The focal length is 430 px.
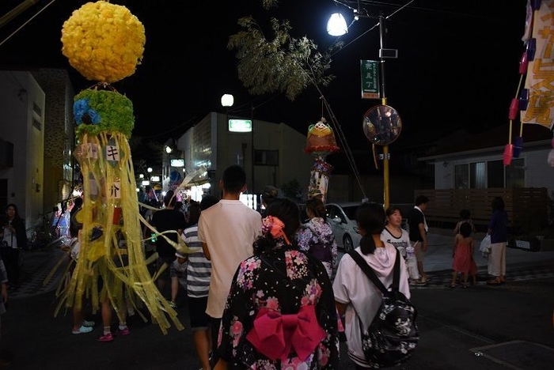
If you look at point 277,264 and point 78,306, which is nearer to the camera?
point 277,264

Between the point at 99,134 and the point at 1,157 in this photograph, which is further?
the point at 1,157

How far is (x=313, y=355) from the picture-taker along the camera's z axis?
2.29 m

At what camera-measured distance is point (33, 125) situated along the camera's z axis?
17.9m

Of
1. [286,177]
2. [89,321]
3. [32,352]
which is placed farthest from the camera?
[286,177]

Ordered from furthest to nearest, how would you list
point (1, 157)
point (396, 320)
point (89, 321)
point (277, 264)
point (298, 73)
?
point (1, 157)
point (298, 73)
point (89, 321)
point (396, 320)
point (277, 264)

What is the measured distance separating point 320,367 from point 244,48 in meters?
10.5

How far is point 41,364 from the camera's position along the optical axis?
454cm

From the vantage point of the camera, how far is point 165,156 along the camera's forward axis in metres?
43.5

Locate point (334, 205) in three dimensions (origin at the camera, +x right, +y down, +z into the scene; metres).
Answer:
(1.84, 0.67, 13.91)

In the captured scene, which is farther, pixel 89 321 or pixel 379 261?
pixel 89 321

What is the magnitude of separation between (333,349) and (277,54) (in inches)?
400

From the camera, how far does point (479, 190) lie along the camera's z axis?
51.8ft

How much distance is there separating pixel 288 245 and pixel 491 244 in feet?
24.0

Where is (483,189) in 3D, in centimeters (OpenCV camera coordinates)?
(740, 16, 1548)

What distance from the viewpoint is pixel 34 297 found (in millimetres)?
7691

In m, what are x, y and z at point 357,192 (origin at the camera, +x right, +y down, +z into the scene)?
(5.18, 0.49, 27.94)

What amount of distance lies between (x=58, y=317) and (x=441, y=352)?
17.4ft

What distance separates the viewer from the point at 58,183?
22.7 meters

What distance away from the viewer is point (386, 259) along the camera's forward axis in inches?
115

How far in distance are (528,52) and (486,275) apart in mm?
6185

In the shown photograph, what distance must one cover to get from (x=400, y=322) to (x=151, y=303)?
10.1 feet

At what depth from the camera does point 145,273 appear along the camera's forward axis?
5.02 meters
